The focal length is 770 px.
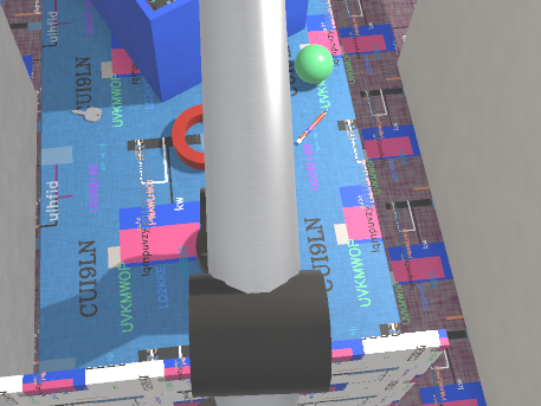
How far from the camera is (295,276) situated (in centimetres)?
59.4

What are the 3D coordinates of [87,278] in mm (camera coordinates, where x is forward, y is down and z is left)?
(1165, 116, 280)

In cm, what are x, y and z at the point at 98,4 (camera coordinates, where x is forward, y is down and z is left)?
(135.1, -35.6, 30.8)

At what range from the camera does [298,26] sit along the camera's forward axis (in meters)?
1.375

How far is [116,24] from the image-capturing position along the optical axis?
1310mm

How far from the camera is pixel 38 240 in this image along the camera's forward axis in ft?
6.276

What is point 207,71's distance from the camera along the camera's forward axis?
61.7 cm

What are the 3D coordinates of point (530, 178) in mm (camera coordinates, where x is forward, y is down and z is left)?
(1426, -46, -473)

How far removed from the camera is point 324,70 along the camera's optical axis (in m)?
1.295

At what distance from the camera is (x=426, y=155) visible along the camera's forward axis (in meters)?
2.023

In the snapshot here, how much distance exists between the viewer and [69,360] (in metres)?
1.110

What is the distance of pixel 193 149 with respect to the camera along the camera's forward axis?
1.245 meters
